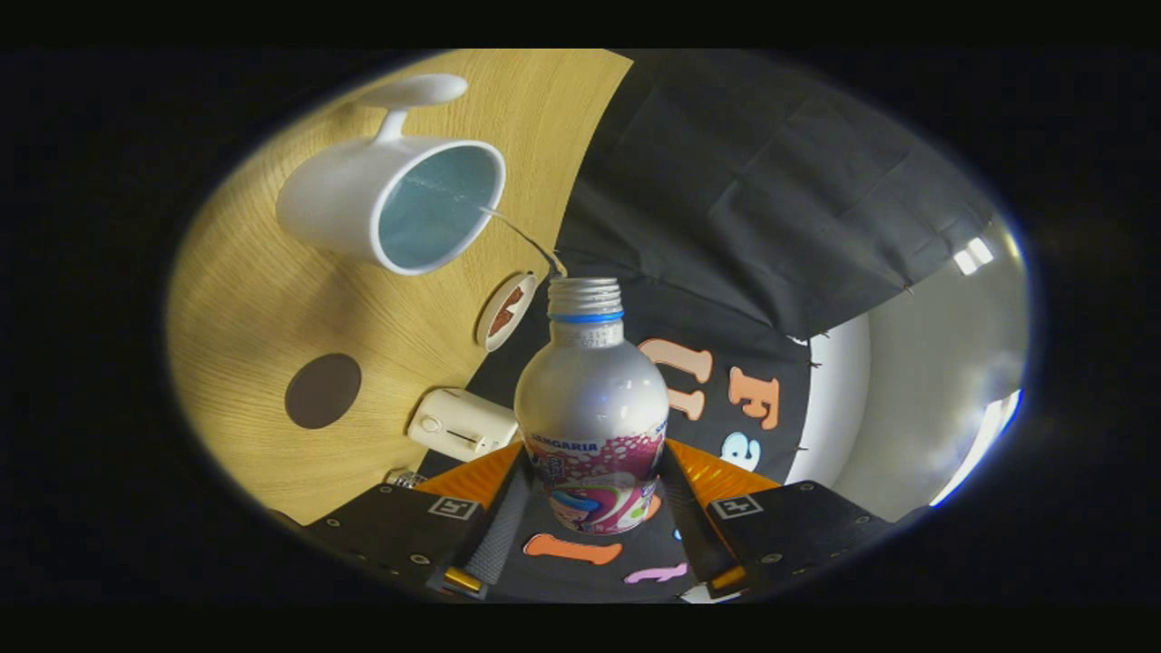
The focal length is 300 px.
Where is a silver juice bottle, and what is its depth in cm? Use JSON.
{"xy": [590, 388], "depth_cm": 10.3}
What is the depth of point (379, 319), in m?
0.224
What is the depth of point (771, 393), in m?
0.954
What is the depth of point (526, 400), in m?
0.111
